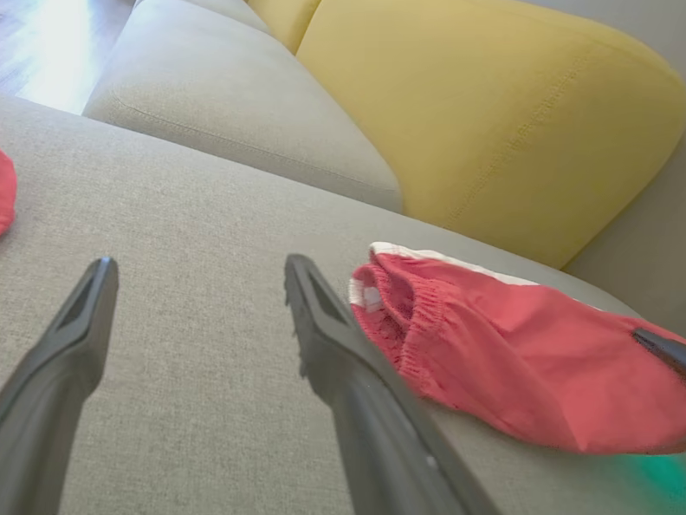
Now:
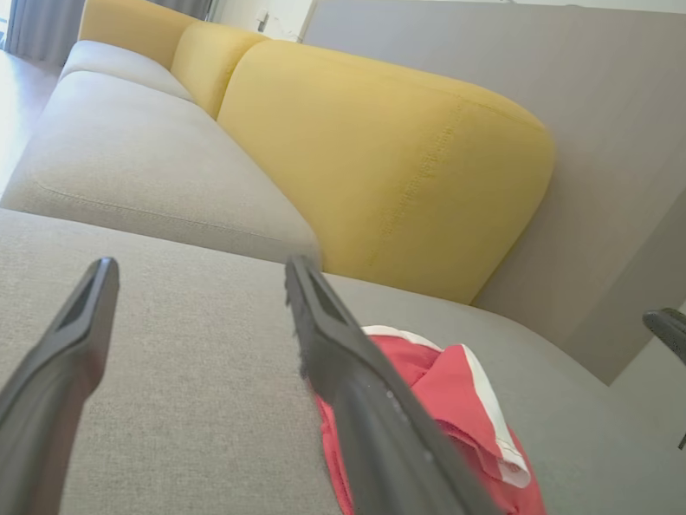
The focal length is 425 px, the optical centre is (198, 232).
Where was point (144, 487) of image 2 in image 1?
[236, 382]
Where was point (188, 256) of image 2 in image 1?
[272, 181]
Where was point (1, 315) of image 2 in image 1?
[97, 209]
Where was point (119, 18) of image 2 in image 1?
out of view
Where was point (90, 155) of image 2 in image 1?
[171, 76]
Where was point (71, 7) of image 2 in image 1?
out of view
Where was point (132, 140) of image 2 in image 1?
[212, 66]
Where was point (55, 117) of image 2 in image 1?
[135, 38]
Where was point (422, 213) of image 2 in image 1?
[524, 166]
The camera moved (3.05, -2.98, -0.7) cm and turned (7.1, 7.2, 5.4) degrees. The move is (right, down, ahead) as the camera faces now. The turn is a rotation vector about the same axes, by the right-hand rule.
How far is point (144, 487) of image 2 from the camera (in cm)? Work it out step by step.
Same point in image 1: (236, 382)
Lens distortion: small
Corrected for the turn = (236, 382) rotated by (-7.1, -7.2, -5.4) degrees = (200, 441)
Shift in x = 200 - 144 = 56 px
Pixels from centre = 200 - 198 = 2 px
Depth = (focal length · move right - pixels from centre · move ahead) / shift = (425 · 3.05 - 2 · (-0.7)) / 56 = (1296.25 - (-1.4)) / 56 = 1297.65 / 56 = 23.2 cm
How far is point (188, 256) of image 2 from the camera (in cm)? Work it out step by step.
Same point in image 1: (272, 181)
Lens distortion: small
Corrected for the turn = (272, 181) rotated by (-7.1, -7.2, -5.4) degrees = (215, 230)
Shift in x = 215 - 188 = 27 px
Pixels from centre = 215 - 198 = 17 px
Depth = (focal length · move right - pixels from centre · move ahead) / shift = (425 · 3.05 - 17 · (-0.7)) / 27 = (1296.25 - (-11.9)) / 27 = 1308.15 / 27 = 48.5 cm
